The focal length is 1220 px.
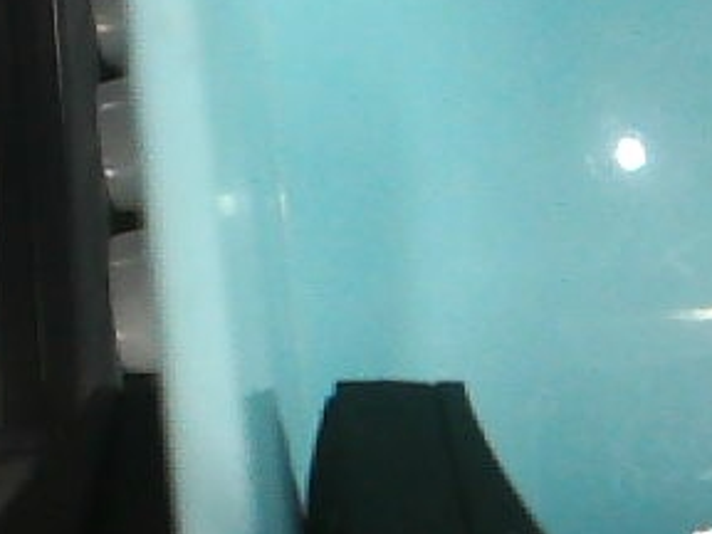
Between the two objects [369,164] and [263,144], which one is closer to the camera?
[263,144]

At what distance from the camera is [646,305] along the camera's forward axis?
0.702 ft

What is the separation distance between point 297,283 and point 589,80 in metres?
0.062

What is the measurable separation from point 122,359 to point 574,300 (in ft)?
0.414

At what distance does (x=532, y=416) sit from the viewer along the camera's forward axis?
0.707 ft

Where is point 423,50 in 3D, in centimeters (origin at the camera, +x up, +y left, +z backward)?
(3.8, -1.2, -21.5)

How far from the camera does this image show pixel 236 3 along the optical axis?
214 millimetres

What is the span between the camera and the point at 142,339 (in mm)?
299

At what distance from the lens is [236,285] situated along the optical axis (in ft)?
0.304

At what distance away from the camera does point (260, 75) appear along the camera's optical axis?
215mm

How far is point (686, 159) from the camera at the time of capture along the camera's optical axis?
8.32 inches

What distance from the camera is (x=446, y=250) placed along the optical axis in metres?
0.215

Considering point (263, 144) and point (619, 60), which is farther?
point (619, 60)

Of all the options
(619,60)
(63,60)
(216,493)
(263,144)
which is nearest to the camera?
(216,493)

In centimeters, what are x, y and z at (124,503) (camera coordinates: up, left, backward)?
(-1.7, 1.7, -9.2)

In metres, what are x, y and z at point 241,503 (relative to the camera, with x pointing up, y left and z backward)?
(-0.015, 0.007, -0.080)

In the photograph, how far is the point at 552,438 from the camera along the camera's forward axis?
8.50 inches

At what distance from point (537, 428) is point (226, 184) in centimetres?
13.1

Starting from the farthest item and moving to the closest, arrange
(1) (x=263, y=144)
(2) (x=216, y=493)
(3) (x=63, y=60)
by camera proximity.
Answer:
(3) (x=63, y=60) → (1) (x=263, y=144) → (2) (x=216, y=493)

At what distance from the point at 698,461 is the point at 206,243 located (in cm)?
14.6

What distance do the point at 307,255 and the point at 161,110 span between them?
12.8 centimetres

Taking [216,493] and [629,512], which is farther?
[629,512]
